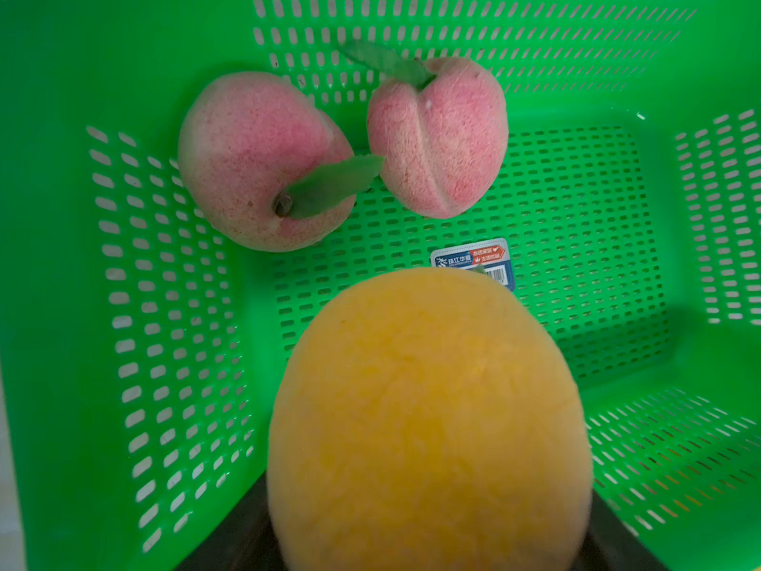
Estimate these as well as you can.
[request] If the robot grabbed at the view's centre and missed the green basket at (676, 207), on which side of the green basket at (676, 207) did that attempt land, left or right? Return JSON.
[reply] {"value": "left"}
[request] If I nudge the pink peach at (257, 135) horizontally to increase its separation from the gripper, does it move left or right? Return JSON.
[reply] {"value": "left"}
